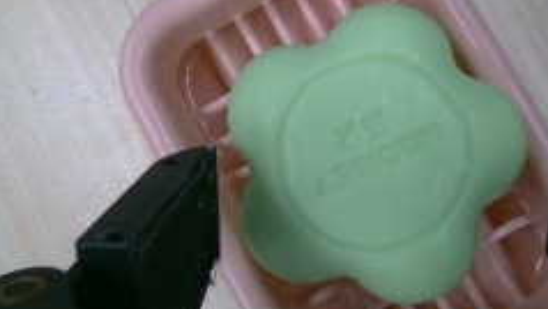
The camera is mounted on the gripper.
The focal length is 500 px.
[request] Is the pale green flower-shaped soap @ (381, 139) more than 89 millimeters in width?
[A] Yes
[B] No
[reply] [B]
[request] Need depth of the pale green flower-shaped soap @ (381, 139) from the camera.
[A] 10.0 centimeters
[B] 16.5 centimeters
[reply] [A]
